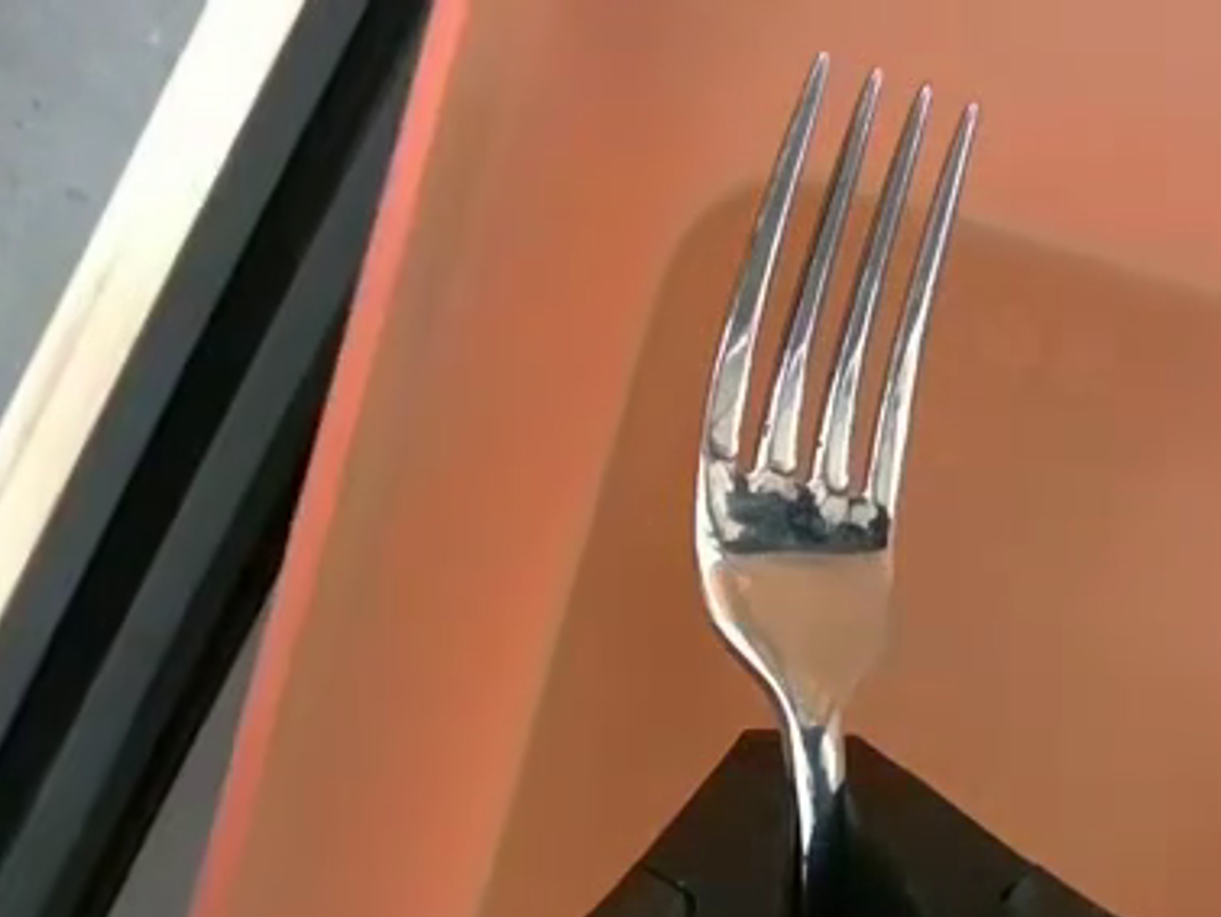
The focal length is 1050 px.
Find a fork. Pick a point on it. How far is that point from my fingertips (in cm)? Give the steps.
Where the fingertips would meet: at (805, 776), depth ≈ 11.0 cm
Fork: at (788, 529), depth ≈ 9.6 cm
Forward = object depth - fingertip depth = 9.6 - 11.0 = -1.4 cm
Right of the fingertips ≈ -0.3 cm
Down from the fingertips ≈ -2.5 cm
Total distance = √(forward² + right² + down²) = √((-1.4)² + (-0.3)² + (-2.5)²) = 2.9 cm
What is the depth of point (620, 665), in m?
0.13
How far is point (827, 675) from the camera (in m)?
0.10
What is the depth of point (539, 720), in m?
0.13
